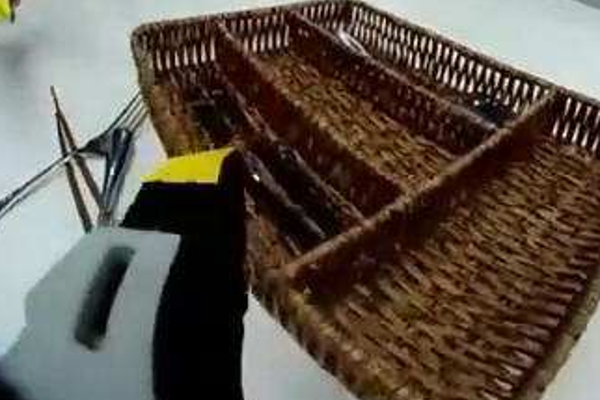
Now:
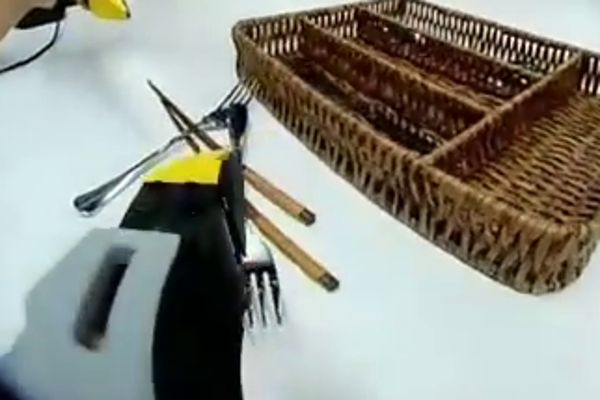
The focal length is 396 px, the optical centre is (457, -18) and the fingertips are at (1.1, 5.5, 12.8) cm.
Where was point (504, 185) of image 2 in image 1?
[421, 285]
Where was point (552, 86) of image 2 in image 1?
[510, 138]
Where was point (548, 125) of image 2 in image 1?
[500, 191]
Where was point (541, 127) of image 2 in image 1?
[489, 194]
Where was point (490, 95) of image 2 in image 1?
[429, 142]
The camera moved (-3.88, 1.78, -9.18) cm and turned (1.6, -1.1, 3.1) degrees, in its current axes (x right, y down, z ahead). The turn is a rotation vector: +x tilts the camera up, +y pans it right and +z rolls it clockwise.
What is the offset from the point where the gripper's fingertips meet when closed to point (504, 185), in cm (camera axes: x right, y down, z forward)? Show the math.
Match in image 1: (421, 285)
Lens distortion: too large to triangulate
Estimated depth ≈ 23.8 cm
Right of the camera ≈ 3.1 cm
Down from the camera ≈ 13.6 cm
From the fingertips = (right, down, depth) − fingertips = (3.1, 13.6, 23.8) − (1.1, 5.5, 12.8) = (2.0, 8.1, 11.0) cm
Between the fingers? no
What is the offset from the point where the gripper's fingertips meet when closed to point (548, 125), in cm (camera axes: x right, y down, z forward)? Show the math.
Match in image 1: (500, 191)
Lens distortion: too large to triangulate
Estimated depth ≈ 31.9 cm
Right of the camera ≈ 7.9 cm
Down from the camera ≈ 12.4 cm
From the fingertips = (right, down, depth) − fingertips = (7.9, 12.4, 31.9) − (1.1, 5.5, 12.8) = (6.8, 6.9, 19.1) cm
Between the fingers? no
